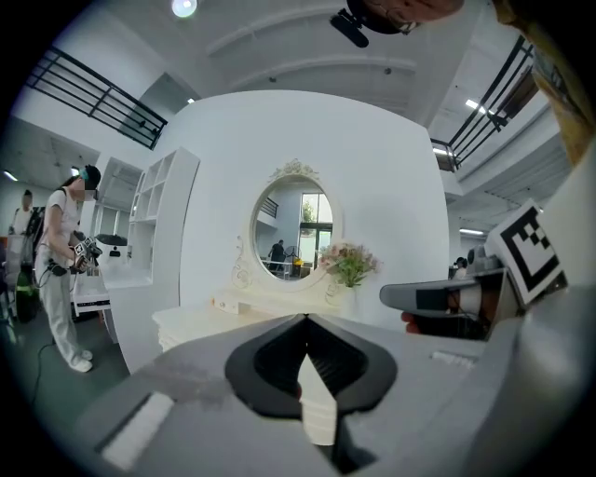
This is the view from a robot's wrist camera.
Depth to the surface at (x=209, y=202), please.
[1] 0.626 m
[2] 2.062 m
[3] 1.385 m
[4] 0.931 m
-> [4]
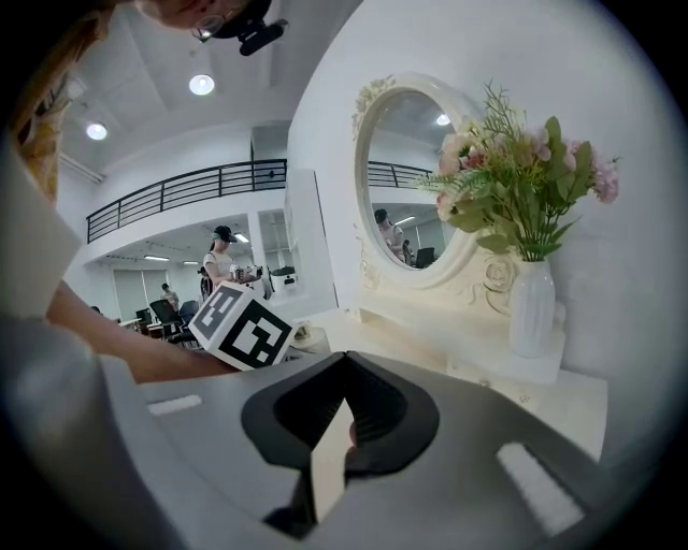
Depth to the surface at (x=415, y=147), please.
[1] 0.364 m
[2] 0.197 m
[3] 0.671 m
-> [1]
